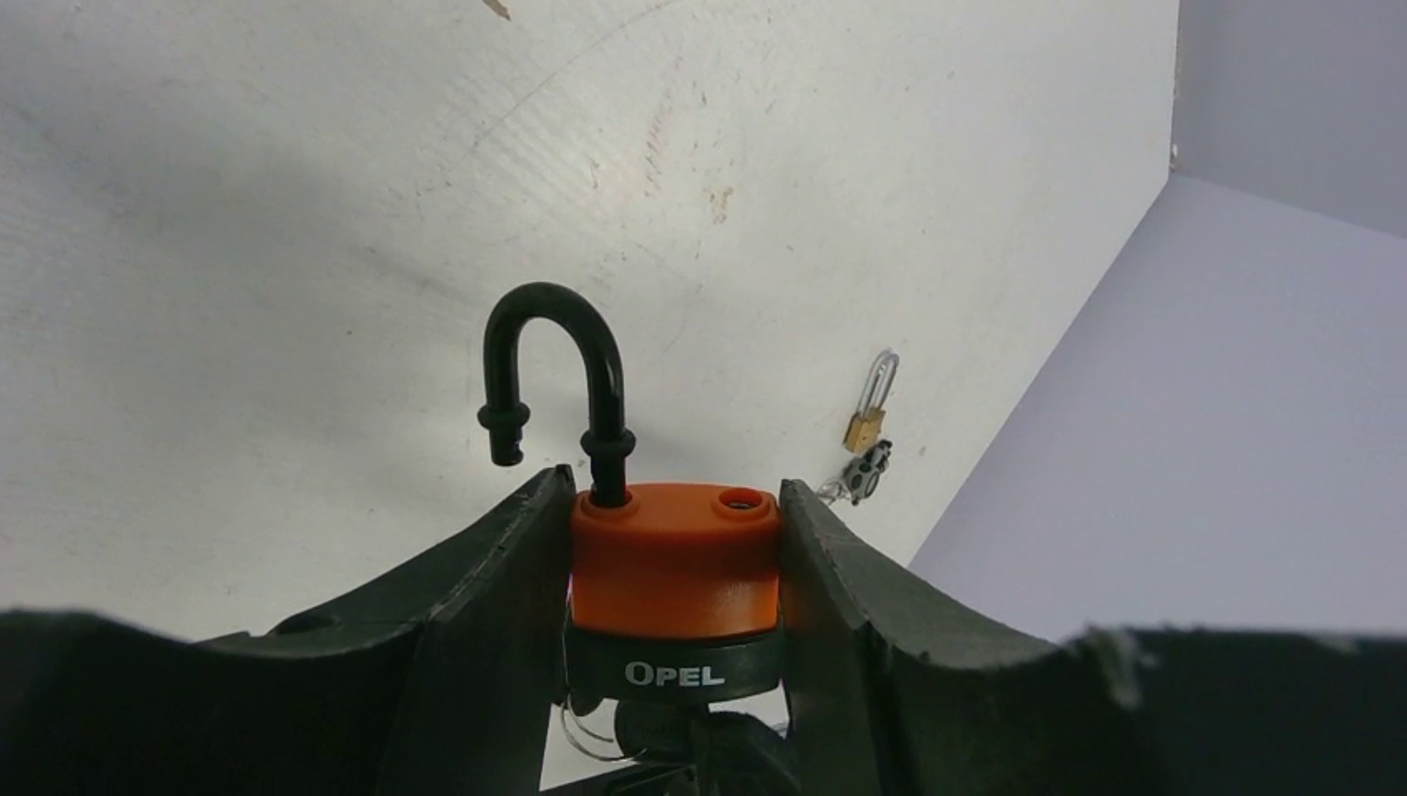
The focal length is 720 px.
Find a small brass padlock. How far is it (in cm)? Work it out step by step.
Pixel: (866, 423)
Edge pixels: (855, 453), (895, 353)
Apparent size = √((895 - 855)² + (453 - 353)²) = 108 px
Actual size ≈ 7.4 cm
Distance from the camera = focal length × actual size / apparent size = 720 × 7.4 / 108 = 49.3 cm
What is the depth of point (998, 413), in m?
0.741
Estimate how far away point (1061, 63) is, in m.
0.449
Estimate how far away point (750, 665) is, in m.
0.143
